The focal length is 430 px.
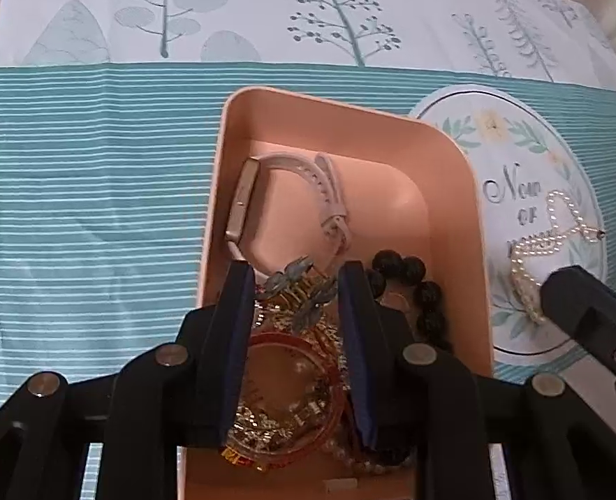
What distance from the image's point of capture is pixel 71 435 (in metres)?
0.071

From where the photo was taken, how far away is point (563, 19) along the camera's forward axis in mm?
389

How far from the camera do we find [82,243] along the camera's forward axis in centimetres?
18.3

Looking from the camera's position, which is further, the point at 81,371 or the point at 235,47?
the point at 235,47

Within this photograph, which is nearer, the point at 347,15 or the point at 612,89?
the point at 347,15

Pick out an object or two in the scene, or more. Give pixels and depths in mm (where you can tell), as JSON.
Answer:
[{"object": "red bangle", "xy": [288, 346]}, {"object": "pale pink watch", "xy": [288, 199], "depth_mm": 220}, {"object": "leaf-shaped brooch", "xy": [302, 279], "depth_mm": 198}, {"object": "pearl necklace", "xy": [547, 241]}, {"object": "pink tray", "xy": [456, 164], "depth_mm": 212}, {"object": "tablecloth", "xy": [86, 164], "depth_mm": 193}]

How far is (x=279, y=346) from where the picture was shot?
0.190m

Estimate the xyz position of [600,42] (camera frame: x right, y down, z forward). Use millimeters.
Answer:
(383, -240, 409)

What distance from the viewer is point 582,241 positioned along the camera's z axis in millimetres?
285

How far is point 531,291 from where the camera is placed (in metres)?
0.254

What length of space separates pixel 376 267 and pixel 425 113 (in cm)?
12.2

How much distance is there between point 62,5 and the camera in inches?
8.19

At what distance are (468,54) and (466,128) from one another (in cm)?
7.9

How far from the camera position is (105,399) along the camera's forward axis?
0.079 m

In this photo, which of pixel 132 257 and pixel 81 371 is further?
pixel 132 257

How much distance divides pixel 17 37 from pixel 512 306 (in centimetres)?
35.0

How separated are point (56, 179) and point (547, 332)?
0.303 meters

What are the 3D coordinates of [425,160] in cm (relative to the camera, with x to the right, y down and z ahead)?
(6.5, -4.7, 22.5)
